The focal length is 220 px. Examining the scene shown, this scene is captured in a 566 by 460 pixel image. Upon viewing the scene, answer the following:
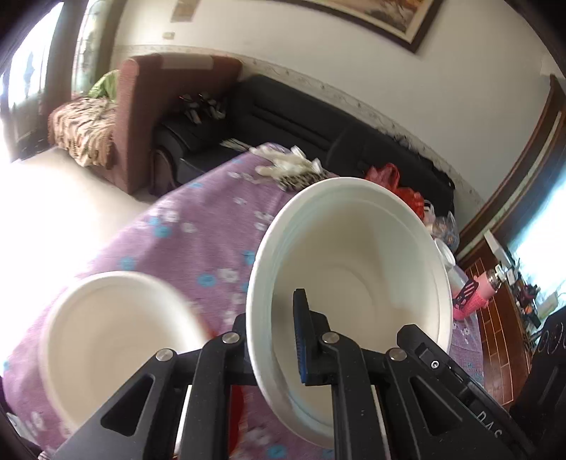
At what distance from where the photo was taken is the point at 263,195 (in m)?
0.448

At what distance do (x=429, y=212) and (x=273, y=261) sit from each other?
1.428 metres

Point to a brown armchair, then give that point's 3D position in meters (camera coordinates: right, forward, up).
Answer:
(148, 106), at (-0.721, 0.845, 0.714)

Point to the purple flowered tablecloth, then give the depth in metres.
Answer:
(198, 226), 0.323 metres

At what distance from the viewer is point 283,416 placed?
0.222 ft

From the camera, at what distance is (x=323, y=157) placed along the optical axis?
1.333 m

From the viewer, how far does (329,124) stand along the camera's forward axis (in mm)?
1274

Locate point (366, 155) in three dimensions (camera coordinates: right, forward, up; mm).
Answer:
(544, 1266, 544)

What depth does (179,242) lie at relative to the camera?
0.289m

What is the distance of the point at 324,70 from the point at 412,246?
65.10 inches

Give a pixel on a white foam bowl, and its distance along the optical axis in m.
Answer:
(353, 269), 0.164 m

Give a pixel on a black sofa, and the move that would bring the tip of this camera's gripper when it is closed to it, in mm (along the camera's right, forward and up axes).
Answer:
(300, 116), offset (121, 1152, 844)

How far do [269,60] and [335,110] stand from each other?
0.694 meters

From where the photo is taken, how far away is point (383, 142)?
4.070 feet

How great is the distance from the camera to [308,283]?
0.149m

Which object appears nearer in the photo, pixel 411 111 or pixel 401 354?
pixel 401 354

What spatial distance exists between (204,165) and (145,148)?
1.470 feet

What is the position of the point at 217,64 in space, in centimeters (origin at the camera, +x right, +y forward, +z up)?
(-44.0, 107.5, 118.1)

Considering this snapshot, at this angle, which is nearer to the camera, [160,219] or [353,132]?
[160,219]

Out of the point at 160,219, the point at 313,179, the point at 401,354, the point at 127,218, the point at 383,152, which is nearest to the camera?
the point at 401,354

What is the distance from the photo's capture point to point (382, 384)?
6.2 centimetres
